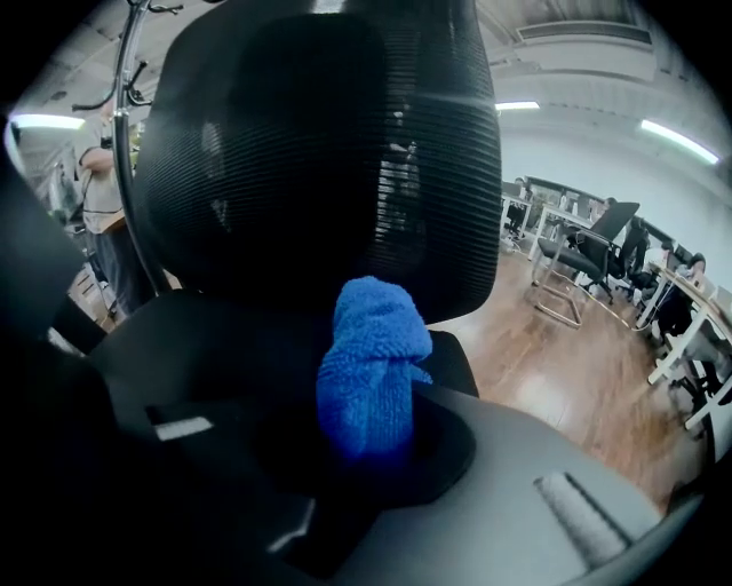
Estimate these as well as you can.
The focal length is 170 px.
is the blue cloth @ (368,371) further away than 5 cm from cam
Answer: Yes
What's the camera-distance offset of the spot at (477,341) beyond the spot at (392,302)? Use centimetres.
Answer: ~71.1 cm
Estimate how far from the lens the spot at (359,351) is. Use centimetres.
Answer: ~7.2 cm
